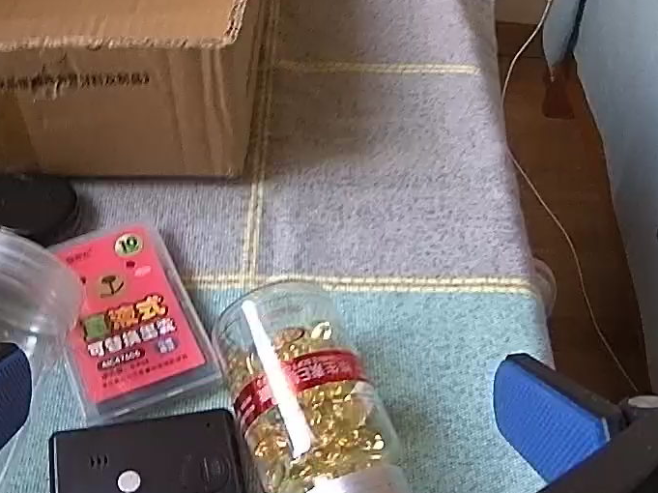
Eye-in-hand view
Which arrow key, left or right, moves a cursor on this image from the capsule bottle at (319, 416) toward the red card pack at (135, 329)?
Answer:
left
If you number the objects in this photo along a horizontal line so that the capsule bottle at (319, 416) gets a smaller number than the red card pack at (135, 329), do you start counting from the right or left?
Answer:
right
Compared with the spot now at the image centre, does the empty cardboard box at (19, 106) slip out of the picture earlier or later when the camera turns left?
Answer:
later
